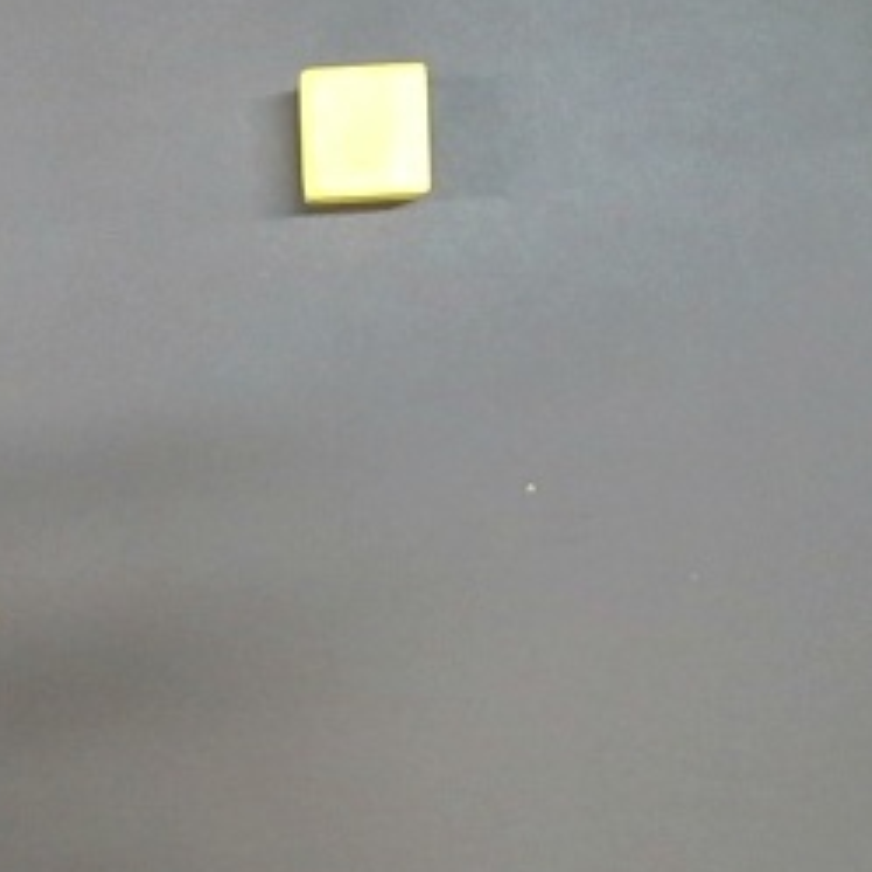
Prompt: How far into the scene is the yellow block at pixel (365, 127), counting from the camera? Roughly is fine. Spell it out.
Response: five hundred fourteen millimetres

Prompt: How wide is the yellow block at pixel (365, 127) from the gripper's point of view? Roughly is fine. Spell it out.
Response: forty-eight millimetres

